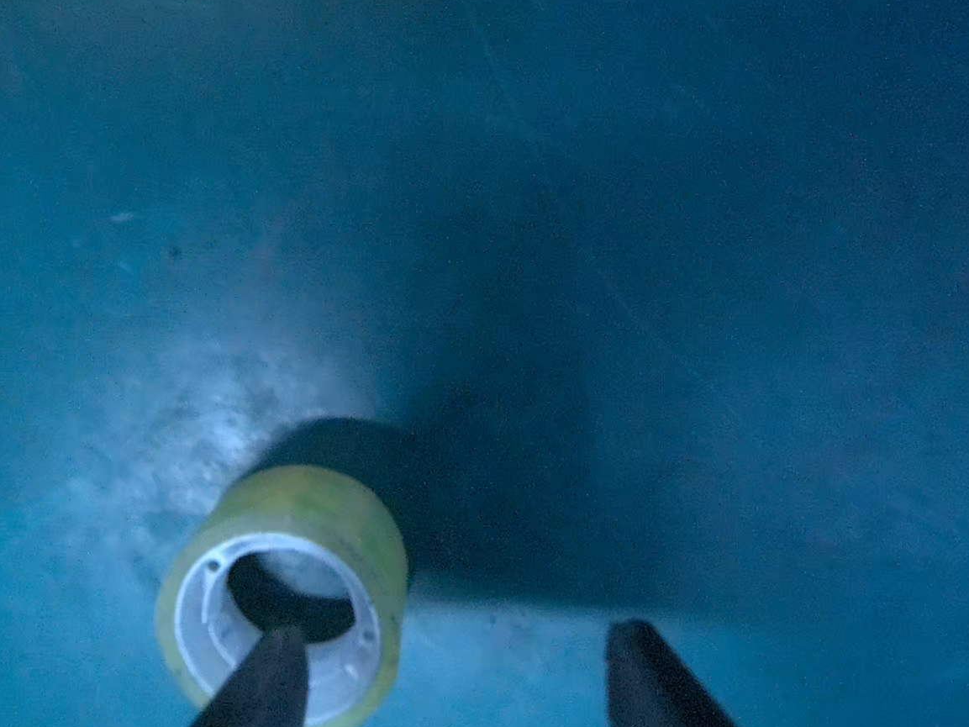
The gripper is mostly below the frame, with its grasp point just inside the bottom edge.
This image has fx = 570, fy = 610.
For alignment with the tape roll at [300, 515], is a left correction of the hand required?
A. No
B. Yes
B
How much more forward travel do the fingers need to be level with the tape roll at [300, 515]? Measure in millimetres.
12 mm
